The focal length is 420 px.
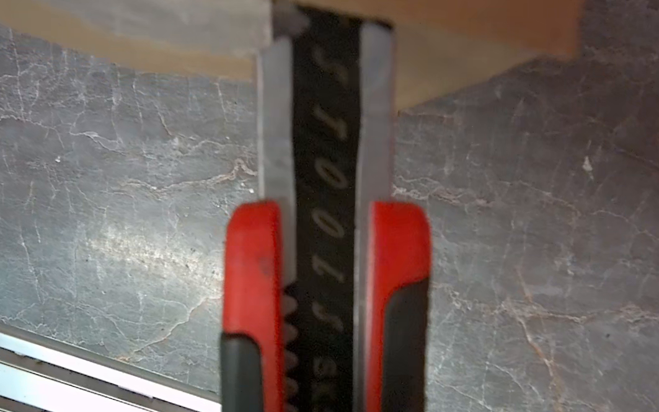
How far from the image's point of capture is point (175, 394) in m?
0.24

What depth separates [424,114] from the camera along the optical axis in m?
0.22

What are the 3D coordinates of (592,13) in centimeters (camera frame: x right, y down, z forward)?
(12.7, -8.7, 21.4)

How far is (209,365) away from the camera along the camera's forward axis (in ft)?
0.78

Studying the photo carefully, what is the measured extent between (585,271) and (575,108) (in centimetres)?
8.3

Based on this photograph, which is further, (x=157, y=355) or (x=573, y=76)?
(x=157, y=355)

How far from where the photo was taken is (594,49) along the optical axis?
216mm

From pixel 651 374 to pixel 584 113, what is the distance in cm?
14.7

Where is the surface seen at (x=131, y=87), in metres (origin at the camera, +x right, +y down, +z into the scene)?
(-0.102, -0.056, 0.218)

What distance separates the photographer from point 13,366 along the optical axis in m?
0.24

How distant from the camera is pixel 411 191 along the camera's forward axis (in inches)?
8.84

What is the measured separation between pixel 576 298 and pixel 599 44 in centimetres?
12.4

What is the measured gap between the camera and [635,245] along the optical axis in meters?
0.23

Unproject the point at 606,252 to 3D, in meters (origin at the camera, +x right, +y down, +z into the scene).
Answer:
(0.150, 0.024, 0.230)

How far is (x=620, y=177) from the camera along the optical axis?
224mm

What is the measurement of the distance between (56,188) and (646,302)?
12.99 inches

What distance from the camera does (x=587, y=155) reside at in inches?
8.77

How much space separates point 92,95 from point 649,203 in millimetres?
296

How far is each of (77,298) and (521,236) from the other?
0.25 meters
